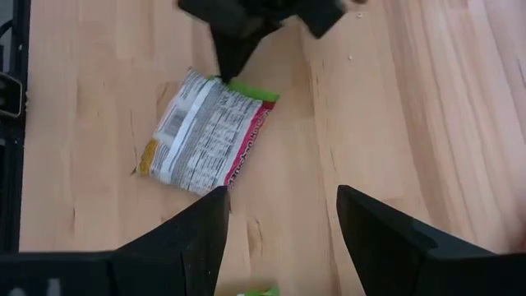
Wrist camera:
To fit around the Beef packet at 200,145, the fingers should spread 10cm.
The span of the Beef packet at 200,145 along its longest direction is 14cm.
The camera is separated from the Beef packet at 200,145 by 26cm.
